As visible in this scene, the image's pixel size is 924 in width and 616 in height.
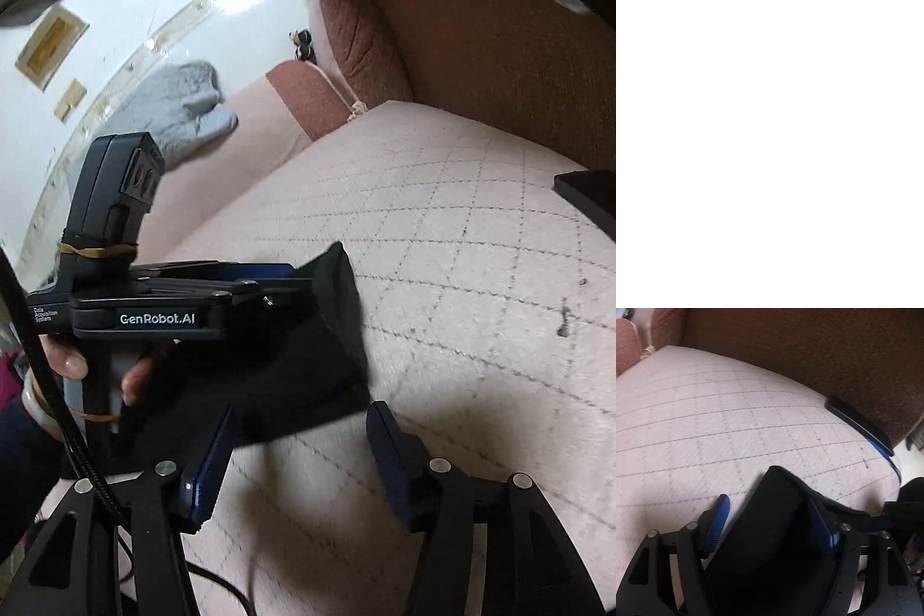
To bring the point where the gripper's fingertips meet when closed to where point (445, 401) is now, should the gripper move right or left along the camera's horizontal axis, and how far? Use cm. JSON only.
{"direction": "right", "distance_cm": 6.4}

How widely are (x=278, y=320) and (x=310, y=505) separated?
0.359 ft

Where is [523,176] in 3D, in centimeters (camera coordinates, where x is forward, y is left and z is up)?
(16.9, -17.2, 11.0)

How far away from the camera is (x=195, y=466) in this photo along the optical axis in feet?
0.244

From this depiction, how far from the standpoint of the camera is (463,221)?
17.4 centimetres

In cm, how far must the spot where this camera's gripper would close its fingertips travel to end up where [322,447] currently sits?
2.5

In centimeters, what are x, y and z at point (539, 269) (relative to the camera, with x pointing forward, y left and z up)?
(11.9, -12.3, 2.3)

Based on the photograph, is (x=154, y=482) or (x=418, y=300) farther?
(x=418, y=300)

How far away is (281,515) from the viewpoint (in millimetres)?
118

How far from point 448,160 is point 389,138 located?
0.465 feet

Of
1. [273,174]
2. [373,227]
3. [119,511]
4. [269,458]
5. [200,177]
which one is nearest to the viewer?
[119,511]

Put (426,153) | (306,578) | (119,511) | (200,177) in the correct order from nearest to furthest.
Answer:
(119,511), (306,578), (426,153), (200,177)

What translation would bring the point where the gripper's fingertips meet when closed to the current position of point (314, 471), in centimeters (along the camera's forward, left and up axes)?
(0.2, -0.8, -3.1)

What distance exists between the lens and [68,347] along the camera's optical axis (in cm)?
12.4

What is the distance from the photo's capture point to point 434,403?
0.379 ft

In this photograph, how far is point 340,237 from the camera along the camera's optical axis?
245 mm

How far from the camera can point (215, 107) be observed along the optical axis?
0.548 meters

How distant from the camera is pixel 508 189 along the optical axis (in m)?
0.170

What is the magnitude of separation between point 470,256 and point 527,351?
0.071m

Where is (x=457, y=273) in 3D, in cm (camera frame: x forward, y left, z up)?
(15.1, -8.5, 2.1)

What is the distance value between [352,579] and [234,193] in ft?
2.283

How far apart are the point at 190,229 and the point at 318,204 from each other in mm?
494

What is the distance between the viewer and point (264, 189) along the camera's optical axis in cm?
48.1

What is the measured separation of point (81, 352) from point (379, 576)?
187 millimetres

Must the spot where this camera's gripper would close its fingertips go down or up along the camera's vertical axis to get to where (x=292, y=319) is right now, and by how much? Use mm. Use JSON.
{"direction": "up", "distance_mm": 41}

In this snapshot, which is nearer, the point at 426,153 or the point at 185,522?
the point at 185,522
